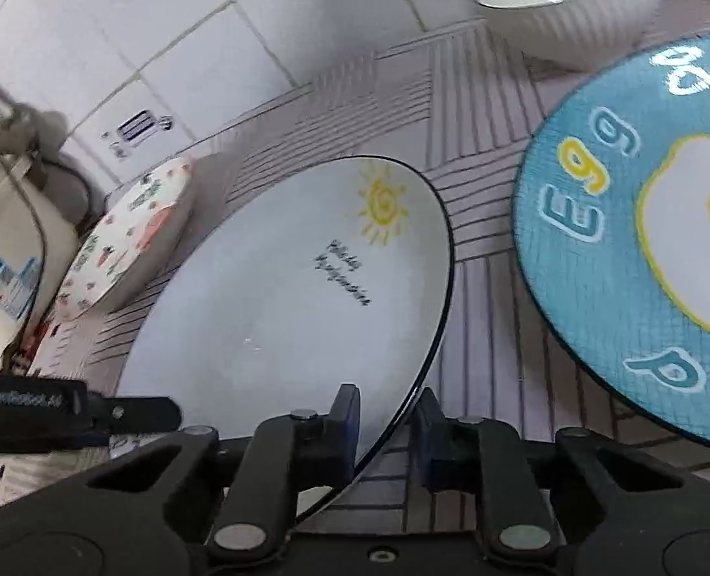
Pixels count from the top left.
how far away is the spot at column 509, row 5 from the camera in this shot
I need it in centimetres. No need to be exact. ~29 cm
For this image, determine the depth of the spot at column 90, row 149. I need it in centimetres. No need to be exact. ~58 cm
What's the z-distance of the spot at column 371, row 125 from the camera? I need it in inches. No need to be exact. ~14 in
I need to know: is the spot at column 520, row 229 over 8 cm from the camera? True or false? true
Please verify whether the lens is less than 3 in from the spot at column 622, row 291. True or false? false
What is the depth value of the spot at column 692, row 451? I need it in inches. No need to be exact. ~5 in
